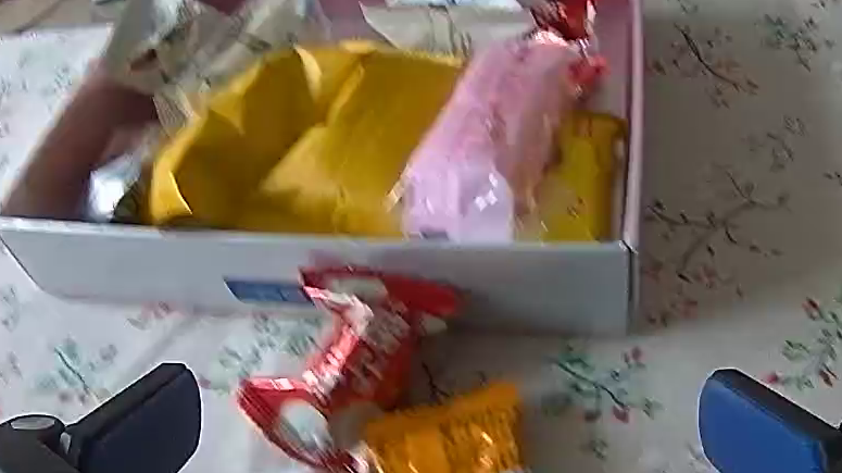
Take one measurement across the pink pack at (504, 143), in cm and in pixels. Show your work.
True size ≈ 4.2 cm
Edge pixels: (440, 111), (549, 165)
Size in the image = √((549 − 440)² + (165 − 111)²) = 122 px
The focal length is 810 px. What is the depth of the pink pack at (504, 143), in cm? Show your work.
Distance = focal length × true size ÷ size in the image = 810 × 4.2 ÷ 122 = 27.9 cm
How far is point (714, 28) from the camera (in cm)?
38.4
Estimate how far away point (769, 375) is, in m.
0.250
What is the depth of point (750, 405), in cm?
11.1
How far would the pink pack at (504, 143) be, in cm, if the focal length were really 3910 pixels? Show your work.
Distance = focal length × true size ÷ size in the image = 3910 × 4.2 ÷ 122 = 134.6 cm
